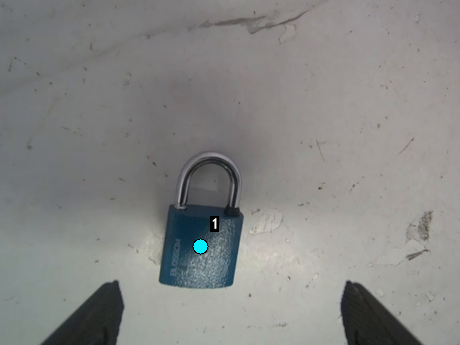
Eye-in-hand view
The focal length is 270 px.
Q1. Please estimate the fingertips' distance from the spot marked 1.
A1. 4.1 cm

